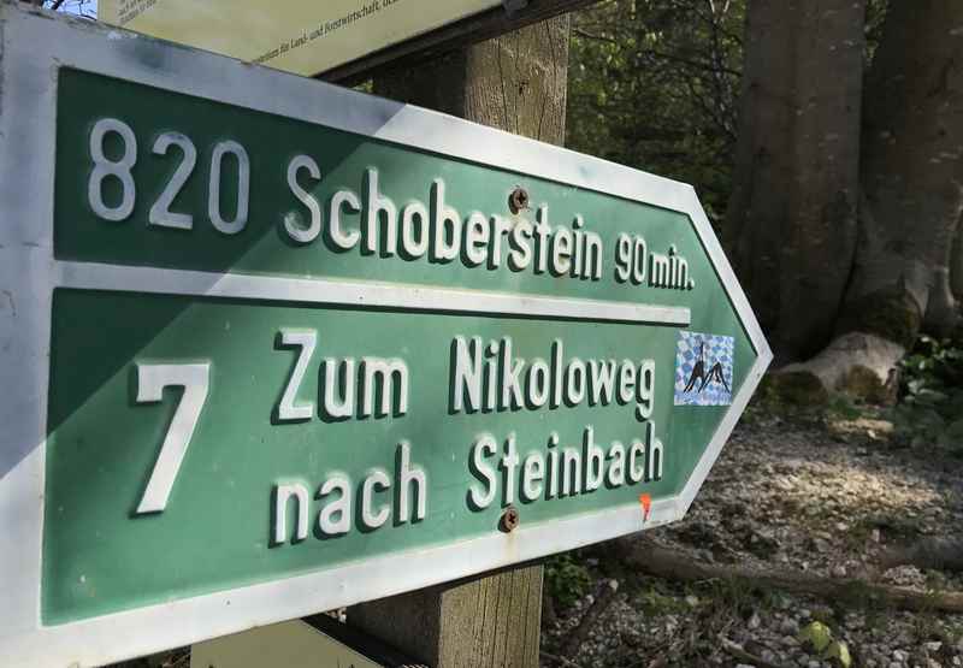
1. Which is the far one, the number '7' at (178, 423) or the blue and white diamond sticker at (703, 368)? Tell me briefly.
The blue and white diamond sticker sits farther back.
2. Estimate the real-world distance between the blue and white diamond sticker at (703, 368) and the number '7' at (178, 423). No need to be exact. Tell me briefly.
About 37 centimetres apart.
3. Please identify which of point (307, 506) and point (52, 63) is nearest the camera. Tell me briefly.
Point (52, 63) is closer to the camera.
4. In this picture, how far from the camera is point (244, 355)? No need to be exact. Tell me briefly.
The depth is 50 centimetres.
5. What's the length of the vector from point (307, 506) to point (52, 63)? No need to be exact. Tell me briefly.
About 21 centimetres apart.
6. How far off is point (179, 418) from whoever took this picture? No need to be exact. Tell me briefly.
I'd estimate 48 centimetres.
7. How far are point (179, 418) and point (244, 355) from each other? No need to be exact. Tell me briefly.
It comes to 4 centimetres.
